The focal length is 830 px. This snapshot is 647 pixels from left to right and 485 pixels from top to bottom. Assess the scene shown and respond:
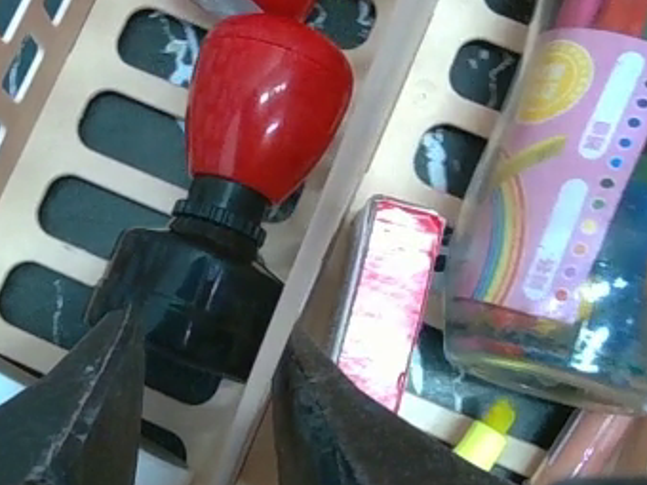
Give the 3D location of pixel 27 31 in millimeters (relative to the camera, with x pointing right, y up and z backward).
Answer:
(-68, 49, -182)

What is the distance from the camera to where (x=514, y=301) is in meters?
0.170

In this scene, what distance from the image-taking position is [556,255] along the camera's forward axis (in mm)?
171

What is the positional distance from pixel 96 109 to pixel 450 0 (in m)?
0.093

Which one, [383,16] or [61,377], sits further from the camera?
[383,16]

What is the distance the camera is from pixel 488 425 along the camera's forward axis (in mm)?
200

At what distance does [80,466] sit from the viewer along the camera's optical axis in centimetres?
8.1

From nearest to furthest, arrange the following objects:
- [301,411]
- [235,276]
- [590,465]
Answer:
1. [301,411]
2. [235,276]
3. [590,465]

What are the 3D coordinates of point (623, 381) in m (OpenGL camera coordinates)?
(0.058, -0.027, -0.171)

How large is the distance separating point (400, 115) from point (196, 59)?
0.171 ft

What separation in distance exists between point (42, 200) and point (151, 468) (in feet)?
0.233

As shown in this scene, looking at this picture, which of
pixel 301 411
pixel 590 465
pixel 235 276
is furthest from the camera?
pixel 590 465

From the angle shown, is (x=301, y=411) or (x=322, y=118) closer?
(x=301, y=411)

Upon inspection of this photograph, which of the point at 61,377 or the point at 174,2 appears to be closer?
the point at 61,377

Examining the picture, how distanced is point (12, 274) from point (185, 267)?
0.060 metres

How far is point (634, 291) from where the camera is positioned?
17.1 cm

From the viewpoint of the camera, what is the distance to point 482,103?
21.0 cm

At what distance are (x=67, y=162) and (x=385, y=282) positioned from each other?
0.280 ft

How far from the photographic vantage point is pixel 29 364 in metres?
0.195

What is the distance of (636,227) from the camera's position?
17.3 cm

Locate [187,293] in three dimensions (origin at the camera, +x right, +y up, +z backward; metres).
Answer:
(-0.028, -0.010, -0.164)

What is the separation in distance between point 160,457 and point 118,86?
9.2cm

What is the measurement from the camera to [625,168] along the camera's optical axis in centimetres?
17.4
